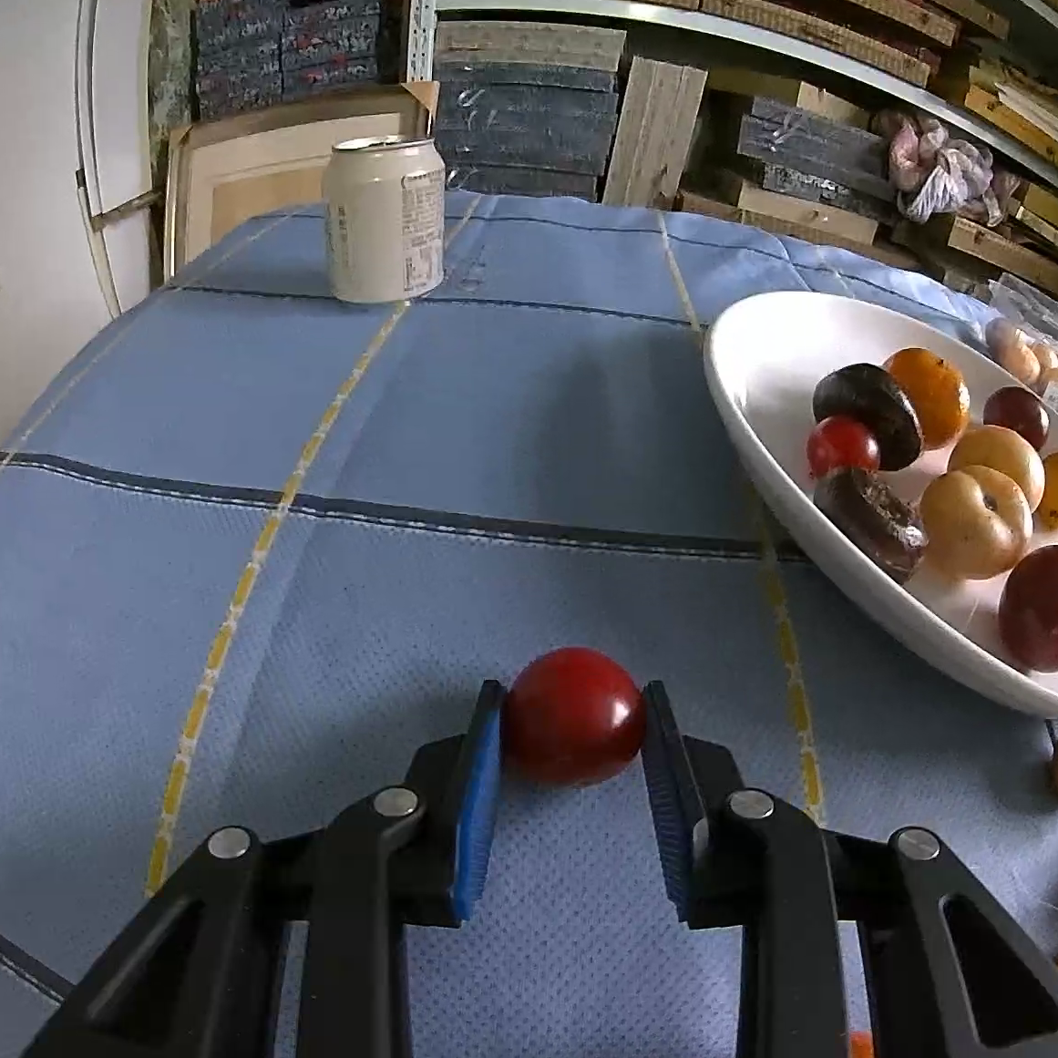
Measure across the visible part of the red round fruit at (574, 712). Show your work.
Real size ≈ 2.9 cm
Opposite edges: (574, 646), (574, 785)
Apparent size = 785 - 646 = 139 px
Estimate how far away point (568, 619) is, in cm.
14.9
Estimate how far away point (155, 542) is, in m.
0.144
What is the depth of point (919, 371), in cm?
19.5
